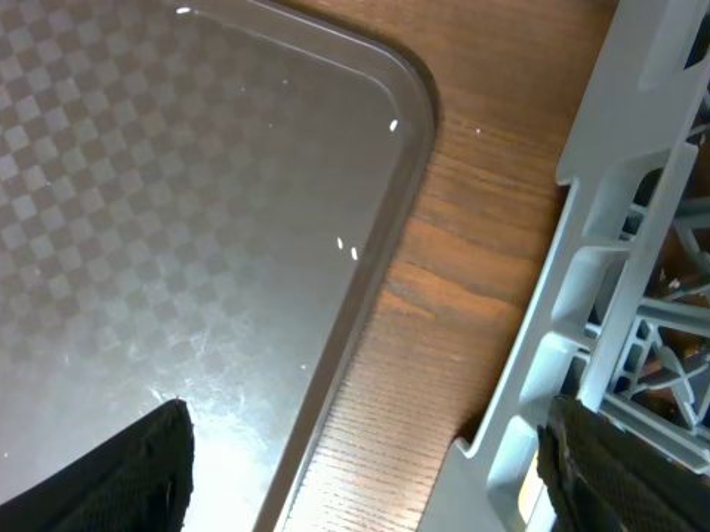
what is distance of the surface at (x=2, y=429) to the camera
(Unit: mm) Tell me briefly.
Approximately 278 millimeters.
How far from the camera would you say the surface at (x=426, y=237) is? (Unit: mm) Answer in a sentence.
I'd say 270 millimeters.
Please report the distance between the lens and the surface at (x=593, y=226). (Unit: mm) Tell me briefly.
About 208 millimeters.
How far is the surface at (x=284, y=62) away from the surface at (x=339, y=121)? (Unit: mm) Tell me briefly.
Just about 45 millimeters.
